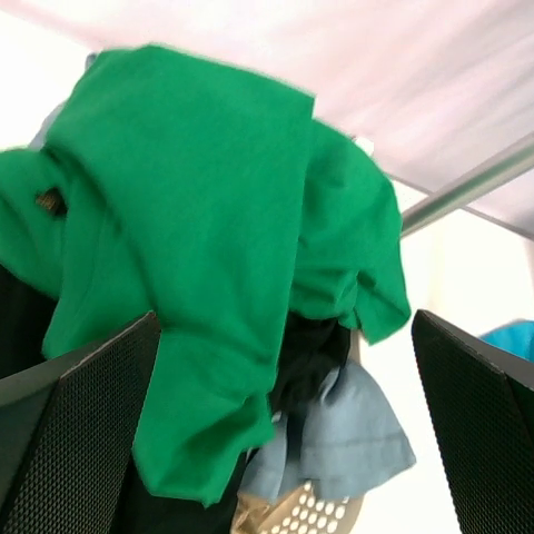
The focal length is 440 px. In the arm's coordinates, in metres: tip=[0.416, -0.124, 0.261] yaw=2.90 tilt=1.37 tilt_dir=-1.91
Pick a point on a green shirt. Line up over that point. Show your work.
Green shirt: at (186, 256)
Where the gripper would land: (207, 375)
Offset right in the picture ~ -0.023 m
Offset up in the picture ~ 0.050 m
Picture right, in the arm's axes = (cos(yaw), sin(yaw)) = (cos(2.90), sin(2.90)) = (-0.971, 0.239)
Picture up, in the arm's axes = (-sin(yaw), cos(yaw)) = (-0.239, -0.971)
Move = offset right * picture right + offset up * picture up = -0.023 * (-0.971, 0.239) + 0.050 * (-0.239, -0.971) = (0.010, -0.054) m
New position = tip + move = (0.416, -0.124) + (0.010, -0.054) = (0.426, -0.178) m
Distance to move = sqrt(0.010**2 + (-0.054)**2) = 0.055 m
Already lined up (within 0.02 m)? 0.055 >= 0.02, so no
